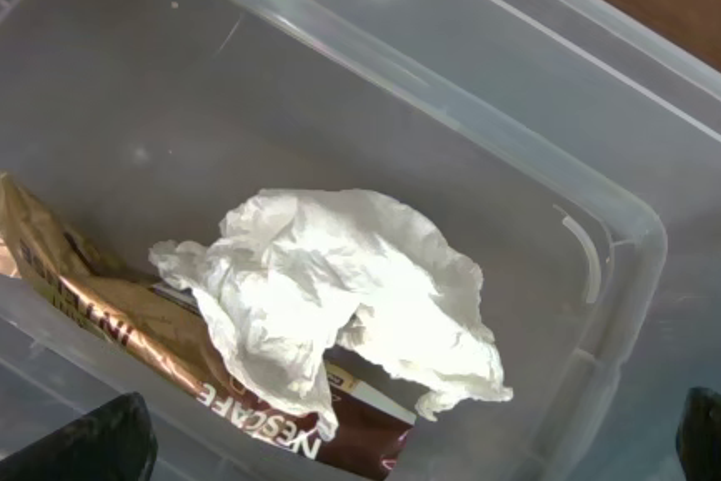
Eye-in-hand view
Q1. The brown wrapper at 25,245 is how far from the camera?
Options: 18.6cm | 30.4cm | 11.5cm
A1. 18.6cm

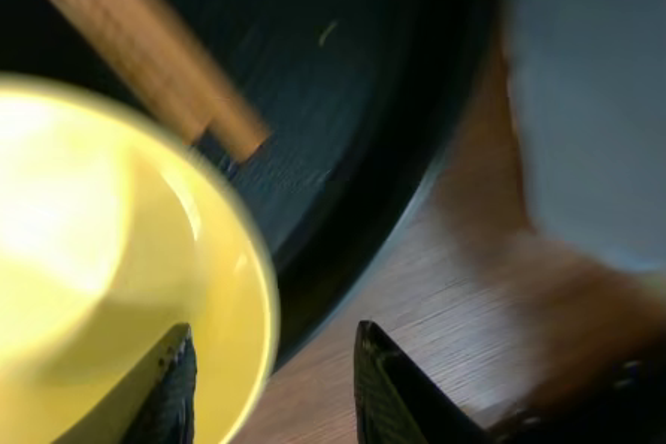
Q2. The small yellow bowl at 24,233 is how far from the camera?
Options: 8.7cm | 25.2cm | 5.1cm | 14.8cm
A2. 14.8cm

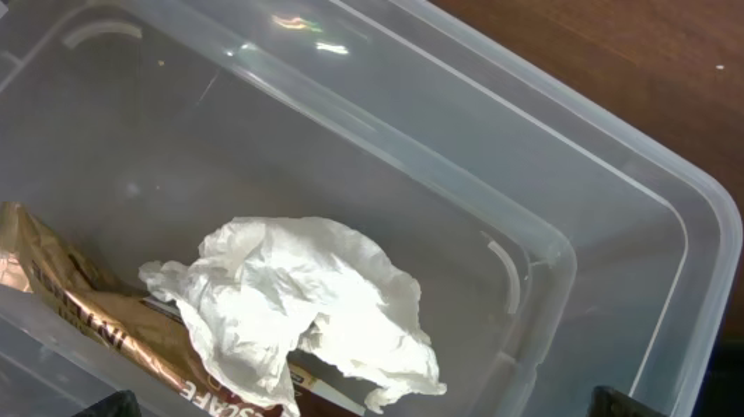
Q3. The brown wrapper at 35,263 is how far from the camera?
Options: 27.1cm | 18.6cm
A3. 18.6cm

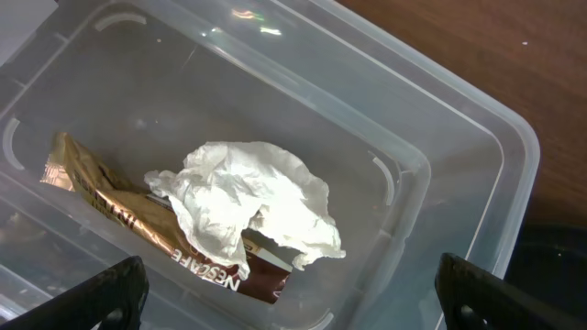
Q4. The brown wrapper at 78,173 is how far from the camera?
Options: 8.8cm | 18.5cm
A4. 18.5cm

